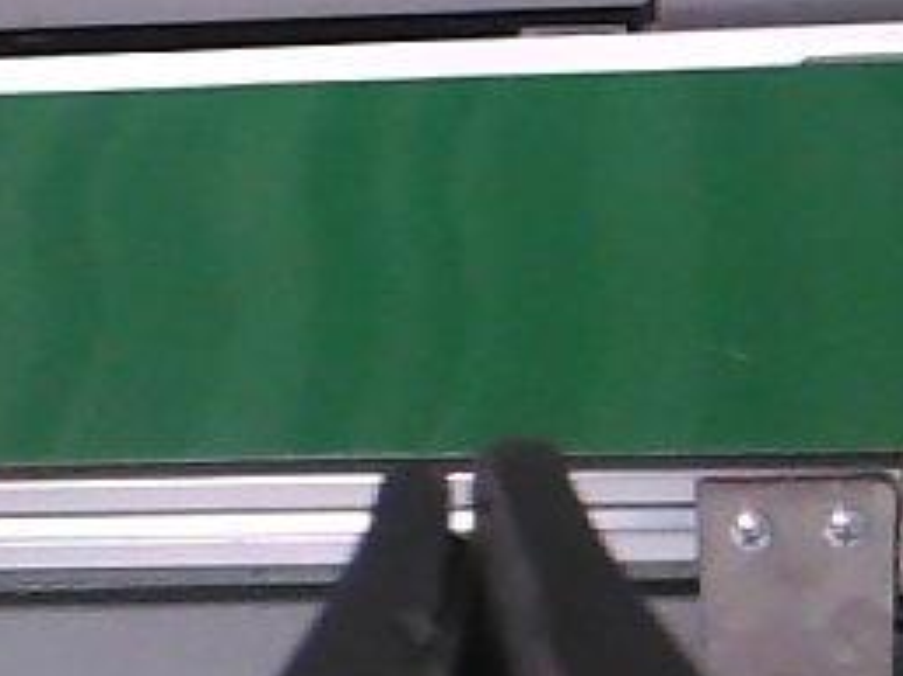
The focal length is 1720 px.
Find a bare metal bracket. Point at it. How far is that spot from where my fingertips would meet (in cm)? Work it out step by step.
Where the fingertips would meet: at (498, 586), depth ~ 11.7 cm
Bare metal bracket: at (796, 548), depth ~ 29.7 cm
Ahead = object depth - fingertip depth = 29.7 - 11.7 = 18.0 cm
Right of the fingertips ~ 5.6 cm
Down from the fingertips ~ 4.3 cm
Total distance = sqrt(ahead**2 + right**2 + down**2) = sqrt(18.0**2 + 5.6**2 + 4.3**2) = 19.3 cm
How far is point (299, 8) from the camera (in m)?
0.625
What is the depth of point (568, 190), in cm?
38.0
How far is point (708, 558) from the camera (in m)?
0.300
